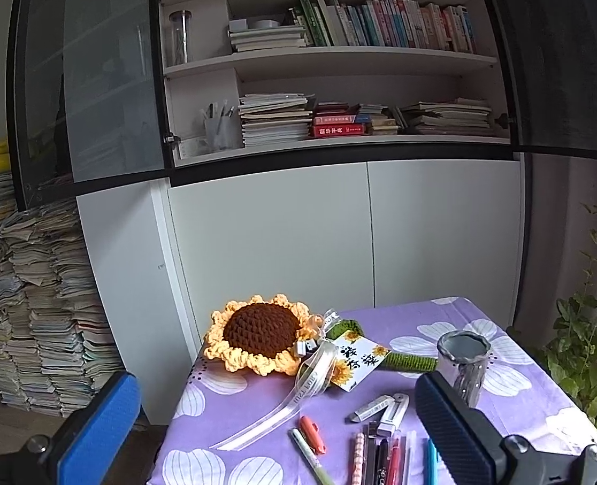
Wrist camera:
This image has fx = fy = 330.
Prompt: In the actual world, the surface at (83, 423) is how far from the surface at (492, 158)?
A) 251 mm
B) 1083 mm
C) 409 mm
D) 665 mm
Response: B)

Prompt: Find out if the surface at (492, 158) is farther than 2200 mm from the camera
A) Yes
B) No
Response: B)

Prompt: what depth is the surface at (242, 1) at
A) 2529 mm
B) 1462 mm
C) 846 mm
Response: C)

